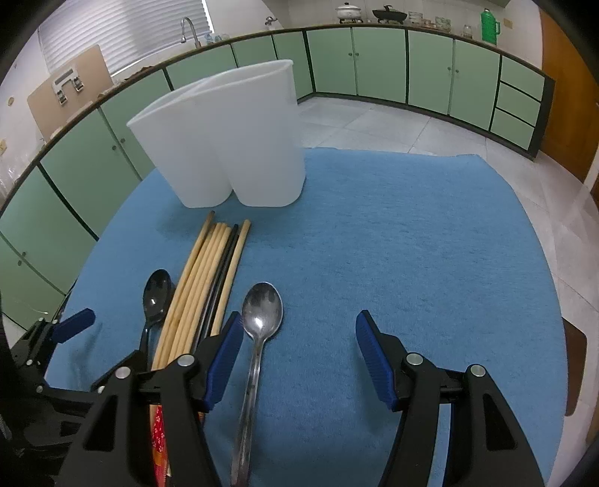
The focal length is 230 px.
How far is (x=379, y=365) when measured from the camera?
7.9 cm

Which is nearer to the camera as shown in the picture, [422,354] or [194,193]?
[422,354]

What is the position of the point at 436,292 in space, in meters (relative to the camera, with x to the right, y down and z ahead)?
(0.105, 0.029, 0.151)

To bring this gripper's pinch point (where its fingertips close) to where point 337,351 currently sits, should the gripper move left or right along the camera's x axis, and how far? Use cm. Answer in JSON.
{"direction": "right", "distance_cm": 2.5}

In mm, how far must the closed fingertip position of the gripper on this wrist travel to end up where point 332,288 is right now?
48

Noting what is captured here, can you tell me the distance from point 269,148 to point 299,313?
12.7 centimetres

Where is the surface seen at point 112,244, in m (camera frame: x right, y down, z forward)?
(-0.277, -0.015, 0.260)

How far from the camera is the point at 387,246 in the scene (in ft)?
0.597

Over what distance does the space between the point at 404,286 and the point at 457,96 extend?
1938 millimetres

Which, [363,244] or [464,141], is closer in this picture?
[363,244]

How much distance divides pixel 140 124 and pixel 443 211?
28.4 centimetres

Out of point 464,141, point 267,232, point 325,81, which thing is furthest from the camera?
point 325,81

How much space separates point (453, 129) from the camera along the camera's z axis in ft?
4.139

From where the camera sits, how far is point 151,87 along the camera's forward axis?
2.714 ft

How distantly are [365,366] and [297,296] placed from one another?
71mm

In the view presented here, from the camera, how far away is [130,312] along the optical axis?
18.5 cm

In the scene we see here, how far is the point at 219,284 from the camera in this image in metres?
0.179

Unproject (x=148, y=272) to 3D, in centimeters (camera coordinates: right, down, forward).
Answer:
(-16.3, 2.0, 21.1)

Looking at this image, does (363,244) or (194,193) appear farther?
(194,193)

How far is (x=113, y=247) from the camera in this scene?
0.836ft

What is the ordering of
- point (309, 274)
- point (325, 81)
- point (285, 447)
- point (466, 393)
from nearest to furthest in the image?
point (466, 393)
point (285, 447)
point (309, 274)
point (325, 81)

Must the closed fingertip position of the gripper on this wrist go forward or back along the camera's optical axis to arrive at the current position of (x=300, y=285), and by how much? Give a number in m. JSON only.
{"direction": "forward", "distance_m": 0.046}

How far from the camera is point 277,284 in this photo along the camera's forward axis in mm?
178

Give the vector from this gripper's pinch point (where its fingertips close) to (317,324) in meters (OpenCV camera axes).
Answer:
(0.012, 0.012, 0.025)

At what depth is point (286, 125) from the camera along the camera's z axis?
0.154 m

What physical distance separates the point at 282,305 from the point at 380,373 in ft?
0.304

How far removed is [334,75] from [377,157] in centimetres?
210.6
